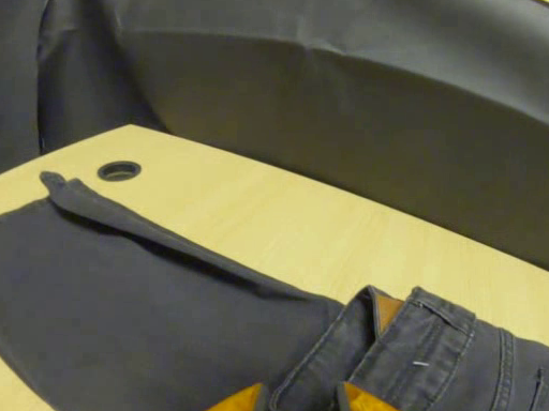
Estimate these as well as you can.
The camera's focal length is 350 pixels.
is the waist at pixel 368,359 further away than 10 cm from cam

yes

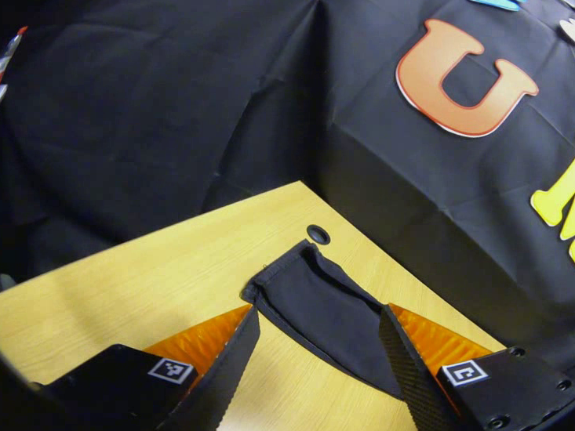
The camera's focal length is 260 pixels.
is the cuffs at pixel 285,280 further away than 70 cm from cam

no

